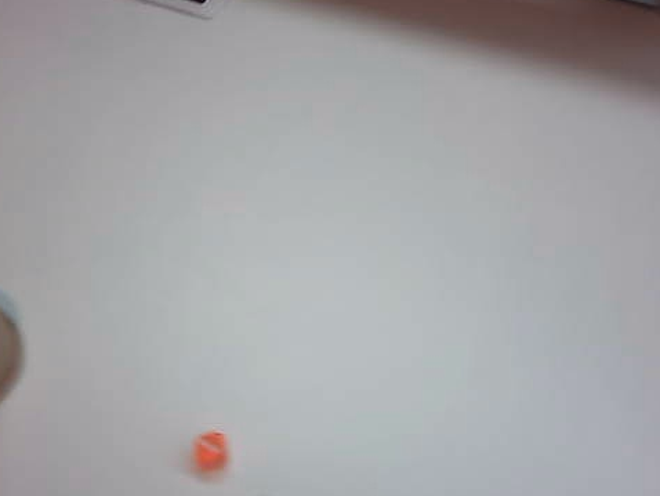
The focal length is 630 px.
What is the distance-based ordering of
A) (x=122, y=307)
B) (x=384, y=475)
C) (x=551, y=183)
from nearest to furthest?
(x=384, y=475)
(x=122, y=307)
(x=551, y=183)

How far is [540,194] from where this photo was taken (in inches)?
14.11

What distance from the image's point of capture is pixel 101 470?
0.258 metres

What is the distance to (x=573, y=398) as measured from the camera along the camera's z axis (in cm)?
28.4

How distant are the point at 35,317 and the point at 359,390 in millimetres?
160

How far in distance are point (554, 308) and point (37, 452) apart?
246 mm

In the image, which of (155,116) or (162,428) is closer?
(162,428)

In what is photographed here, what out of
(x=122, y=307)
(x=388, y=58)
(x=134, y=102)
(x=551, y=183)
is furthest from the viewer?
(x=388, y=58)

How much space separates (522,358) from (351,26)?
0.885 feet

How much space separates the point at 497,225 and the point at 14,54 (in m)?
0.332

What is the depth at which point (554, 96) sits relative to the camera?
1.344 feet

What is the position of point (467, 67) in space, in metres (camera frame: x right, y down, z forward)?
(0.092, -0.121, 0.426)

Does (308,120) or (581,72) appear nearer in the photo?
(308,120)

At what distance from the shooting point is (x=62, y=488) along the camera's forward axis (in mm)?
253

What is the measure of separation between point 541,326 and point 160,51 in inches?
11.86

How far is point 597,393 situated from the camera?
11.27 inches

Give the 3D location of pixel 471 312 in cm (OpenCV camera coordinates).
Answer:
(7.0, 3.2, 31.0)

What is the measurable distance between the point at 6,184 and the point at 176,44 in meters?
0.151

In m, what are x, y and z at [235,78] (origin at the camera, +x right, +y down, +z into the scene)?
(-0.062, -0.111, 0.413)

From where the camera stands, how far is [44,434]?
0.266 metres

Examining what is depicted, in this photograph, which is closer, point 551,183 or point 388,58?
point 551,183

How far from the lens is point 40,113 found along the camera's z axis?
0.387 meters

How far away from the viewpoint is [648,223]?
348 millimetres
